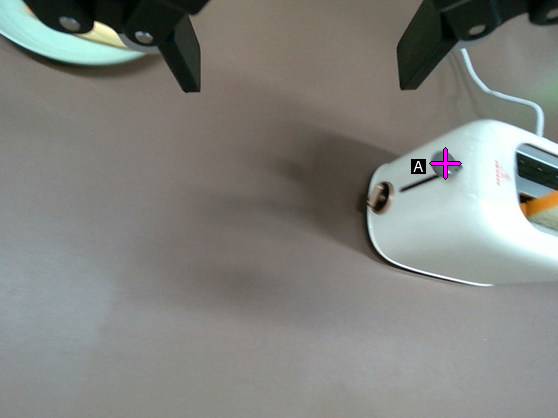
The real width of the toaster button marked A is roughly 25mm.
